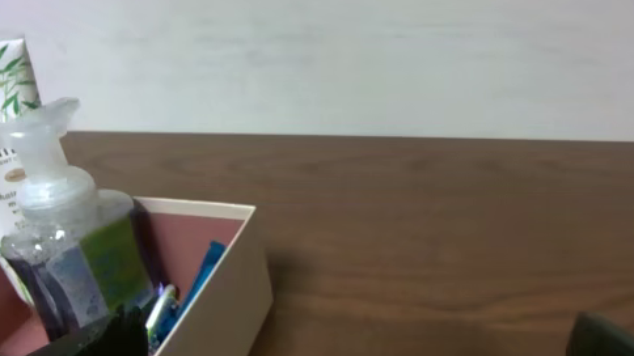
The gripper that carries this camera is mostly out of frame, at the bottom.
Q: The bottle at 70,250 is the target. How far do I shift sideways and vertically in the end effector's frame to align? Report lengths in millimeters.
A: It's 174 mm to the left and 70 mm down.
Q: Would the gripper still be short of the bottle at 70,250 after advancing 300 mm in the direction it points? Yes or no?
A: No
